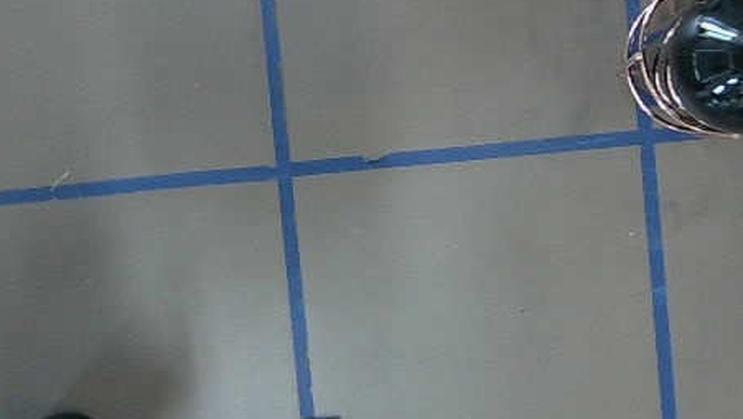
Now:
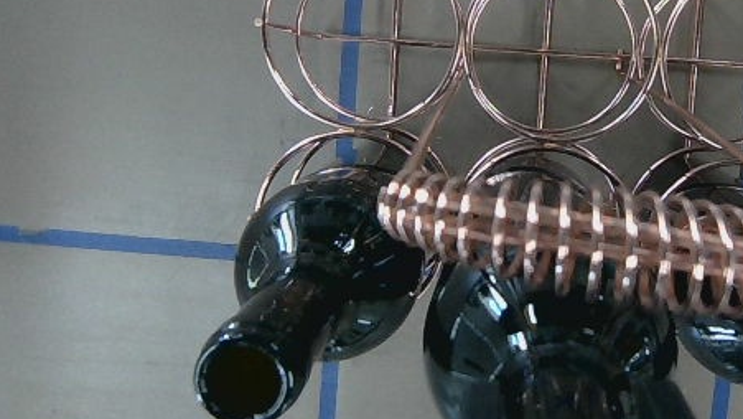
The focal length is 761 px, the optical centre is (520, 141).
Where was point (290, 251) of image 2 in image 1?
[736, 35]
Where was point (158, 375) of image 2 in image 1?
[501, 270]
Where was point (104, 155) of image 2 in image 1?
[428, 81]
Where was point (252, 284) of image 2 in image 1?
[704, 71]
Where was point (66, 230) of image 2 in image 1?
[403, 153]
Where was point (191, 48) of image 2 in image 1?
out of view
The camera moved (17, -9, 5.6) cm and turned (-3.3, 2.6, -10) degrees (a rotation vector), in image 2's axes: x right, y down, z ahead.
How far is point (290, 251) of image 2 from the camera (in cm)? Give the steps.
In image 1: (736, 35)
Lens distortion: small
Corrected for the turn = (736, 35) rotated by (3.3, -2.6, 10) degrees = (720, 28)
Shift in x = 720 - 290 = 430 px
Pixels from centre = 720 - 520 = 200 px
Depth = (focal length * move right - pixels from centre * move ahead) / shift = (761 * 17 - 200 * 5.6) / 430 = (12937 - 1120) / 430 = 11817 / 430 = 27.5 cm
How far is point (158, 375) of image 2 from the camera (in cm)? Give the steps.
In image 1: (501, 270)
Lens distortion: small
Corrected for the turn = (501, 270) rotated by (3.3, -2.6, 10) degrees = (449, 218)
Shift in x = 449 - 158 = 291 px
Pixels from centre = 449 - 520 = -71 px
Depth = (focal length * move right - pixels from centre * move ahead) / shift = (761 * 17 - (-71) * 5.6) / 291 = (12937 - (-397.6)) / 291 = 13334.6 / 291 = 45.8 cm
